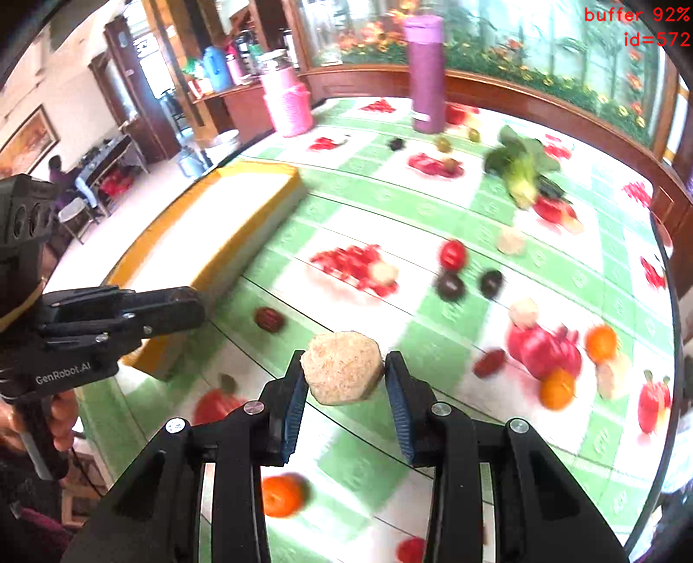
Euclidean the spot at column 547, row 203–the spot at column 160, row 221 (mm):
549
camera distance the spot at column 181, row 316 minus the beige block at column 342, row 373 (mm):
36
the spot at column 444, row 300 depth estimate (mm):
220
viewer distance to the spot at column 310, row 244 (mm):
282
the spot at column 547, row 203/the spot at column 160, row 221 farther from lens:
spot at column 160, row 221
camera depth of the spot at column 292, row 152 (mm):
421
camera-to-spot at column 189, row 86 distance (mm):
1355
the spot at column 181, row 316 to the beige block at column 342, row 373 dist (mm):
103
